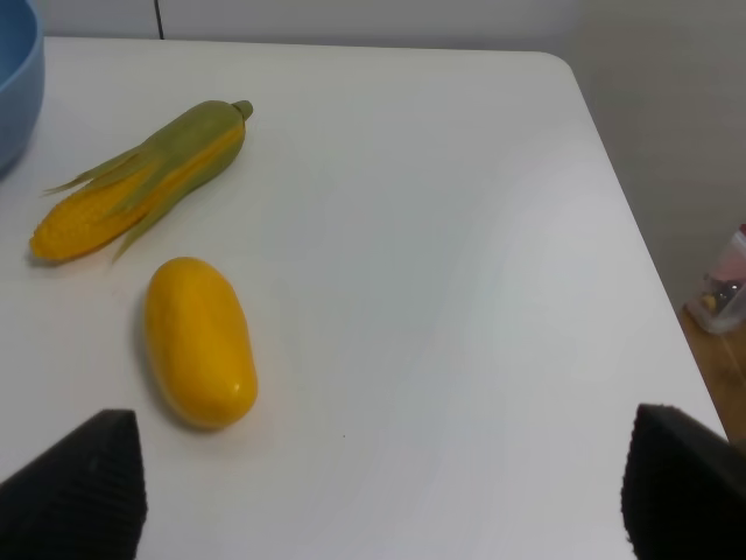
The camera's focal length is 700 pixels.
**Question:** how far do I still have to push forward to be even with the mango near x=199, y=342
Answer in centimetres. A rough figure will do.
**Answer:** I'd say 24 centimetres.

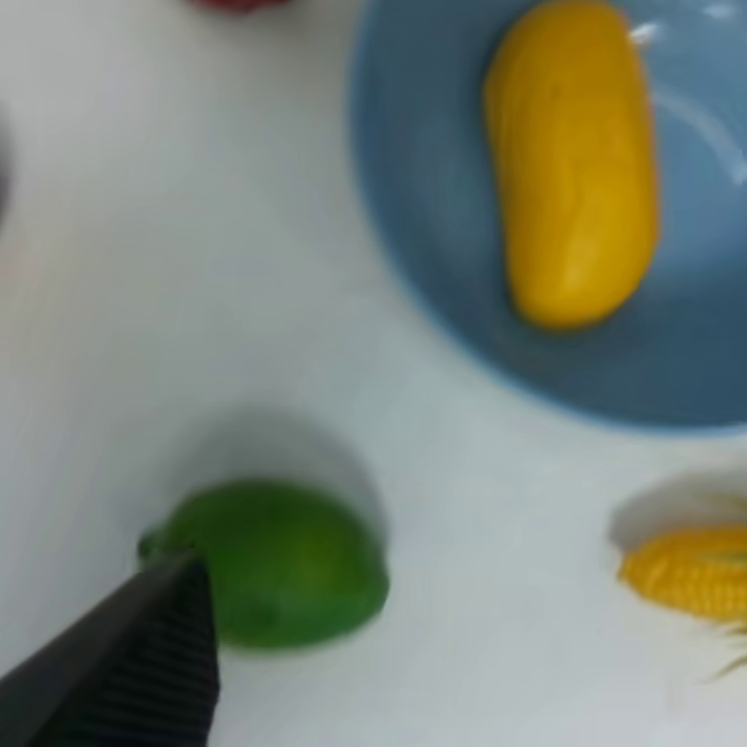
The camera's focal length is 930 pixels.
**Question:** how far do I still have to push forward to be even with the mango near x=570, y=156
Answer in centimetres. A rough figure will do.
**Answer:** I'd say 19 centimetres.

